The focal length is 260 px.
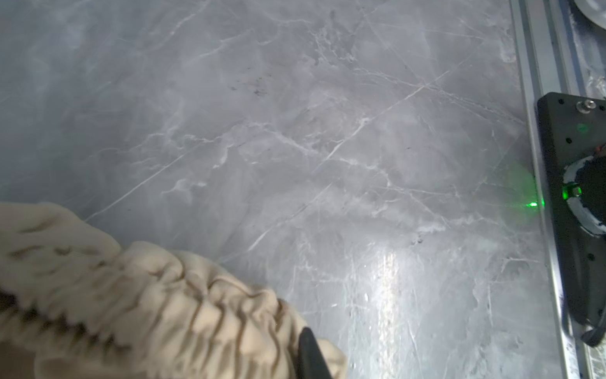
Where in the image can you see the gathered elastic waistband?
(187, 302)

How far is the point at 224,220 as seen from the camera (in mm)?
206

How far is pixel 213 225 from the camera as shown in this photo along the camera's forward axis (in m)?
0.204

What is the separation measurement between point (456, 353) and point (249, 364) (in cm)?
19.6

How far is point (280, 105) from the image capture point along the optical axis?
0.804 ft

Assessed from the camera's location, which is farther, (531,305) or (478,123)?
(478,123)

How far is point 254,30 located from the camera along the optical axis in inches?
10.54

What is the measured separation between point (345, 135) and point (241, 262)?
138 millimetres

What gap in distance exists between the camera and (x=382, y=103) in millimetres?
260

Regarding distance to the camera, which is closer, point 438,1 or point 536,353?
point 536,353

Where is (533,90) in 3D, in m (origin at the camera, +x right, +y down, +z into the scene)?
(0.235, -0.094, 0.289)

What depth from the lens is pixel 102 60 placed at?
23.5 cm

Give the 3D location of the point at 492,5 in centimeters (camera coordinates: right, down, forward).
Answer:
(21.6, -19.7, 32.1)

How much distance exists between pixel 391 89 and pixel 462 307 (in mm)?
191

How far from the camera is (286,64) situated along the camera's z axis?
0.854 ft

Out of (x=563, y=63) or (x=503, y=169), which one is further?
(x=563, y=63)

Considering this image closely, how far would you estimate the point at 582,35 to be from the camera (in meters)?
0.314

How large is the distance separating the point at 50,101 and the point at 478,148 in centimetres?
39.2
